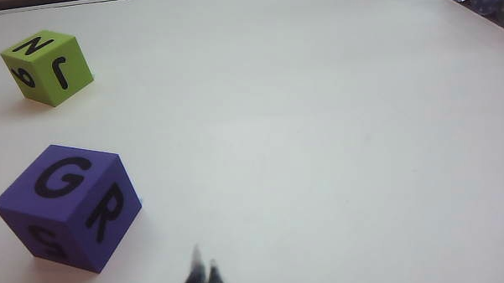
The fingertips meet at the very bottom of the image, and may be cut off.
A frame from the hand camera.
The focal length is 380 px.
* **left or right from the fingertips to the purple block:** left
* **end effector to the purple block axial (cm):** 8.6
